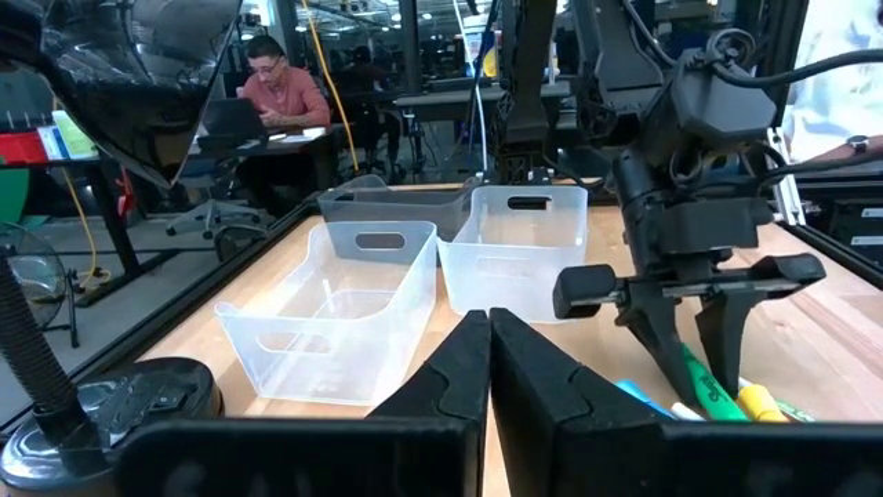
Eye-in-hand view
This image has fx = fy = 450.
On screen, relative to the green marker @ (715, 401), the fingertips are higher.
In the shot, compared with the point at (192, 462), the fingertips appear higher.
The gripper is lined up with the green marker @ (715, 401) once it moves 6.7 inches to the right and 5.5 inches down.
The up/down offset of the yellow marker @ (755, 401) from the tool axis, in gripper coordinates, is 5.3 inches down.
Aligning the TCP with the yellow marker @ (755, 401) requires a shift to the right.
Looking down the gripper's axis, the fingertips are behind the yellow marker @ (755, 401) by 5.7 inches.
